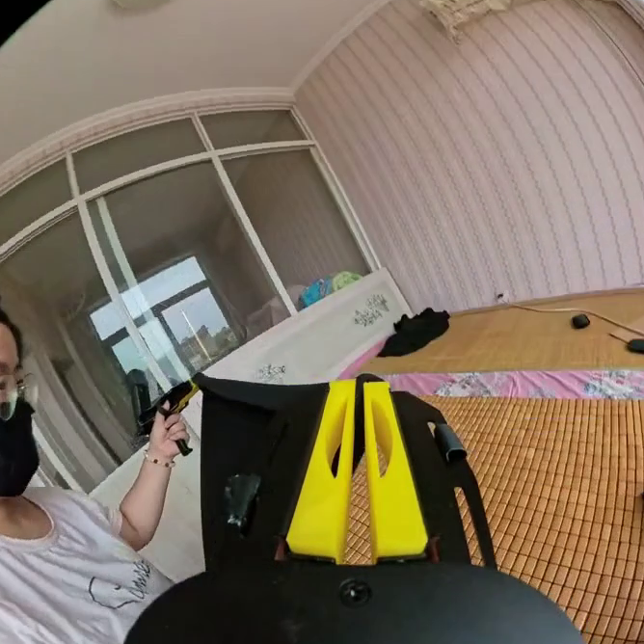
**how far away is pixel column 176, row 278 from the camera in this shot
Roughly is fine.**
1.5m

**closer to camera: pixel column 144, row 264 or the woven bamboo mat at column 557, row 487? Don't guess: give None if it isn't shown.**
the woven bamboo mat at column 557, row 487

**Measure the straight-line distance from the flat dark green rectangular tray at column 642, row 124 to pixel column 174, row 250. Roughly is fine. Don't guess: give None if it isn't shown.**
None

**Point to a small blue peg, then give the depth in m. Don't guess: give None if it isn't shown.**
None

